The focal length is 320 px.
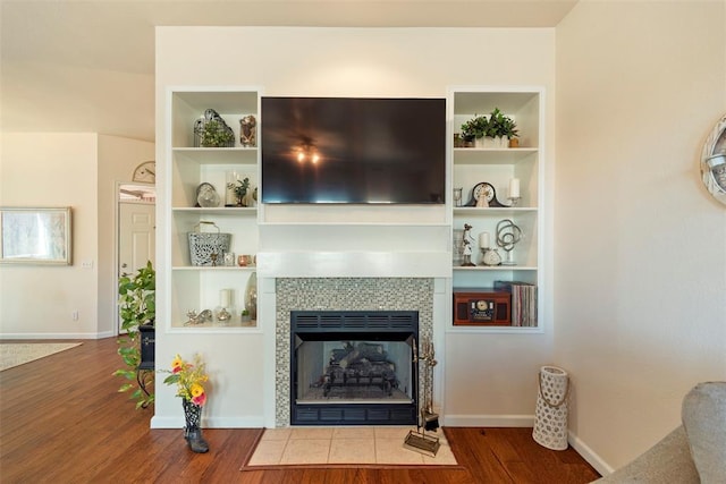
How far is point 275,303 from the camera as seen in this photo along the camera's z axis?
7.26ft

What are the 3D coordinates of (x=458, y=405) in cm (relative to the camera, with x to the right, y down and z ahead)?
(66, 113, 222)

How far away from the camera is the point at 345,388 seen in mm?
2297

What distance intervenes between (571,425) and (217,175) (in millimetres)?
3039

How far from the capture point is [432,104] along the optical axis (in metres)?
2.10

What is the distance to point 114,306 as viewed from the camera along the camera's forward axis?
14.6ft

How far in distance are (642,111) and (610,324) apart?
109 cm

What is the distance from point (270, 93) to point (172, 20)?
0.77m

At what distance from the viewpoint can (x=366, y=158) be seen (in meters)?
2.12

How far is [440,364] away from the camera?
222 centimetres

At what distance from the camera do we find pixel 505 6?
6.54 ft

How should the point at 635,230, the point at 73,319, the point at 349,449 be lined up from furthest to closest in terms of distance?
1. the point at 73,319
2. the point at 349,449
3. the point at 635,230

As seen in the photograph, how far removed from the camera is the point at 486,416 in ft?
7.25

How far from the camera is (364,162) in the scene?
2119 millimetres

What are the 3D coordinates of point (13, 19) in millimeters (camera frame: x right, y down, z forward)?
(-2298, -1460, 2102)

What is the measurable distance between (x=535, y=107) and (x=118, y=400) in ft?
12.9

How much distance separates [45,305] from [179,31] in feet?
14.2

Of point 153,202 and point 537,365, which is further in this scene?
point 153,202

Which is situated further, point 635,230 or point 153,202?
point 153,202

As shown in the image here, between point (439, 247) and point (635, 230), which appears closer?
point (635, 230)

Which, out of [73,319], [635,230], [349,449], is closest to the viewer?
[635,230]

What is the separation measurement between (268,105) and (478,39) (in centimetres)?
151

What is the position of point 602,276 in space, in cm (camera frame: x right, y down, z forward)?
(133, 19, 178)
